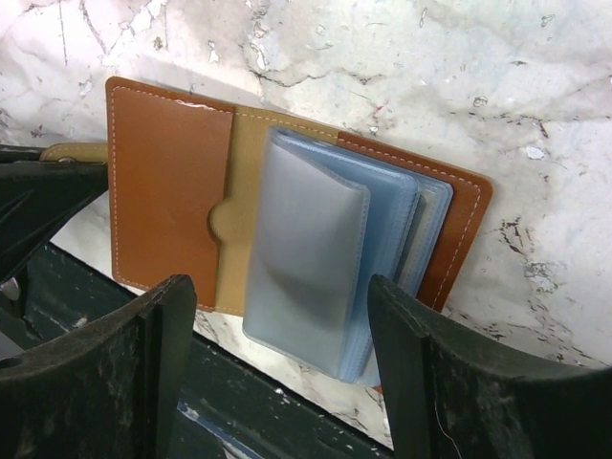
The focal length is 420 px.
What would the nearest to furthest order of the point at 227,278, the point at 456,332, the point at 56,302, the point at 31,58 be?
the point at 456,332 → the point at 227,278 → the point at 31,58 → the point at 56,302

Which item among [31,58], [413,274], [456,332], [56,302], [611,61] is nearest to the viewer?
[456,332]

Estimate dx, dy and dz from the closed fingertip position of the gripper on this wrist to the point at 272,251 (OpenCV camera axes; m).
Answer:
(-0.004, -0.011, 0.013)

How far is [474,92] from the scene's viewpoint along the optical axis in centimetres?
13.3

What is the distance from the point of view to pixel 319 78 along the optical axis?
0.15 metres

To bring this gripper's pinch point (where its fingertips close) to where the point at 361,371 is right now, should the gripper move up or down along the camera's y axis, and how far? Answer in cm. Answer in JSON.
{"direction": "down", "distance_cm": 3.8}

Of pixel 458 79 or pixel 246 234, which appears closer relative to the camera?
pixel 458 79

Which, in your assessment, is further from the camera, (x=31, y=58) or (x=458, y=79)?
(x=31, y=58)

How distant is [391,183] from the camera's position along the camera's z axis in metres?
0.13

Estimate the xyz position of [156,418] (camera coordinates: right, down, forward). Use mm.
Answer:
(-38, 48, 104)

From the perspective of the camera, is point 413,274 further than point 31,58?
No

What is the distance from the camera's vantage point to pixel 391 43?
13.9 cm

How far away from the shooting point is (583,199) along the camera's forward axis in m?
0.13

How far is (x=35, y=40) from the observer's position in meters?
0.22

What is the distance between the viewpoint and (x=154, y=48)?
0.18 metres

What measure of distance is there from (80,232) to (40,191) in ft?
0.23

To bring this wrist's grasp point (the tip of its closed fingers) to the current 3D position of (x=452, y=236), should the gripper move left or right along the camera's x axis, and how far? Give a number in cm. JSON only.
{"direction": "right", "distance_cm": 6.1}

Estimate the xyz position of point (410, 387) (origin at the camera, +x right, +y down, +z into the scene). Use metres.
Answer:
(0.023, 0.035, 0.092)

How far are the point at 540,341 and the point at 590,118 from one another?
7.8 centimetres

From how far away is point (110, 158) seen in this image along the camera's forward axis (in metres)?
0.18

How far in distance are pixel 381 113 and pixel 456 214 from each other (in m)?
0.04

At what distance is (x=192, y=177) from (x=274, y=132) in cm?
4.4

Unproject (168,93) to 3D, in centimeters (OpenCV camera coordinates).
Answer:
(-5.6, -5.5, 16.7)

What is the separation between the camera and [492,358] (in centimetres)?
7.4

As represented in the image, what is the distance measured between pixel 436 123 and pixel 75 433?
13.1 centimetres

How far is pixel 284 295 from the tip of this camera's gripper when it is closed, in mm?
19

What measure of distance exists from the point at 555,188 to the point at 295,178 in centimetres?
8.3
